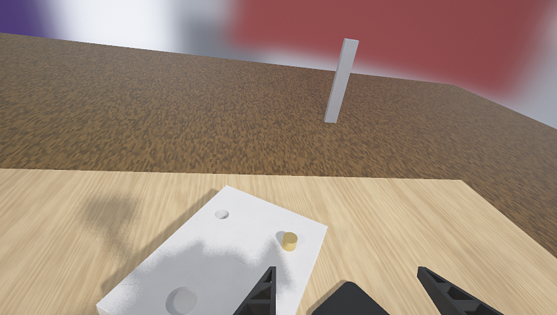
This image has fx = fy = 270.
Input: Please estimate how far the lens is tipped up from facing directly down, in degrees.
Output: roughly 59 degrees
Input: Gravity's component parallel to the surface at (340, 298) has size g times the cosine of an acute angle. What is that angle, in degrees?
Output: roughly 90 degrees
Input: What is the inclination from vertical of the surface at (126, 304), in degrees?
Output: roughly 90 degrees
